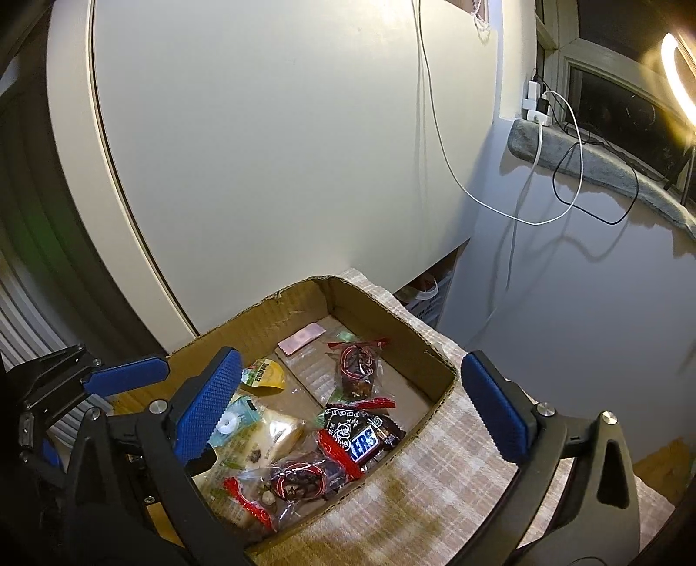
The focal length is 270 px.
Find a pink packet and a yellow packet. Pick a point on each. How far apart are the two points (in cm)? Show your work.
Pink packet: pixel (302, 337), depth ≈ 27.7 cm
Yellow packet: pixel (266, 374), depth ≈ 23.9 cm
Difference in the image plane ≈ 4.4 cm
Depth difference = 27.7 − 23.9 = 3.8 cm
Total distance = √(difference in the image plane² + depth difference²) = √(4.4² + 3.8²) = 5.8 cm
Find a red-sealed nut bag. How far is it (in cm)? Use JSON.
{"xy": [300, 479], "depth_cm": 13.5}
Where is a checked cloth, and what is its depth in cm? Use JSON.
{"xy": [435, 470], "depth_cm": 17.4}
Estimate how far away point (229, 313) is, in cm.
28.9
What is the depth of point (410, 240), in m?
0.469
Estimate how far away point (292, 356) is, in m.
0.265
